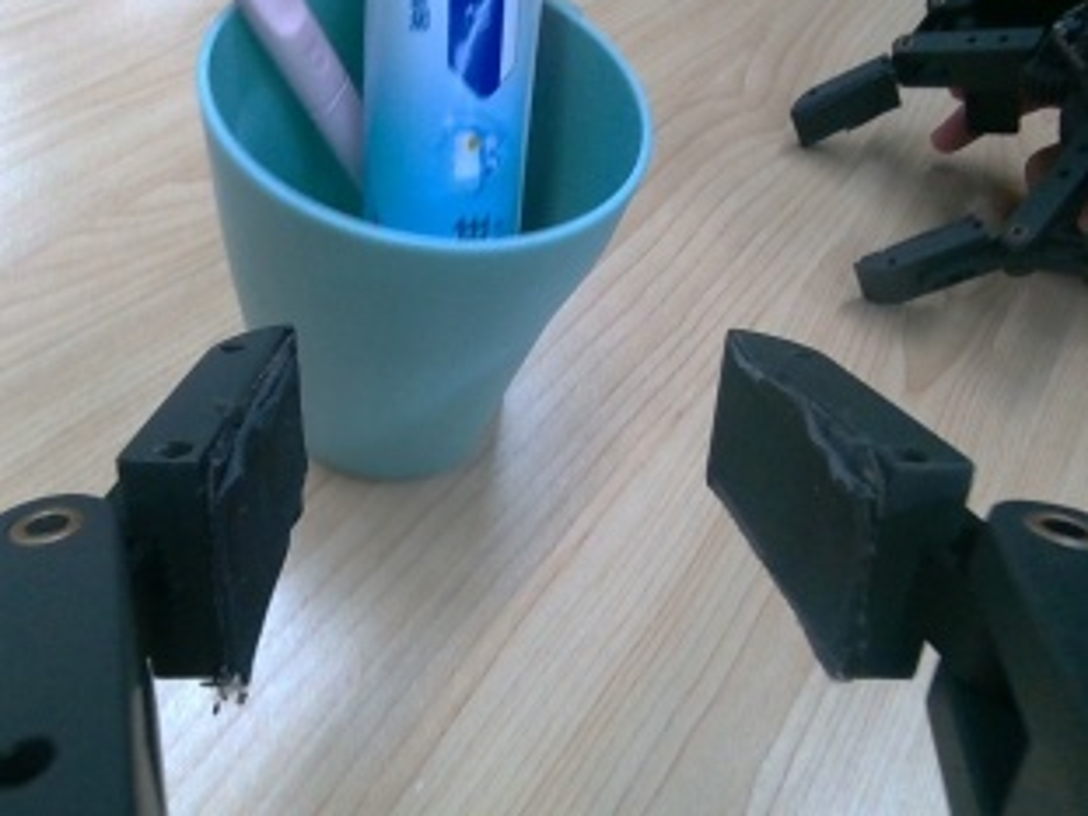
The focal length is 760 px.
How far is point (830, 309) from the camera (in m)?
0.277
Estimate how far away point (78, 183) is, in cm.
24.8
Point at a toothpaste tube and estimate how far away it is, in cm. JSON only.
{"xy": [449, 22], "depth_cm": 13.6}
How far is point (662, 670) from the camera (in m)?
0.194
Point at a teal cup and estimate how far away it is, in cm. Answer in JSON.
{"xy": [418, 313], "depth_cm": 13.7}
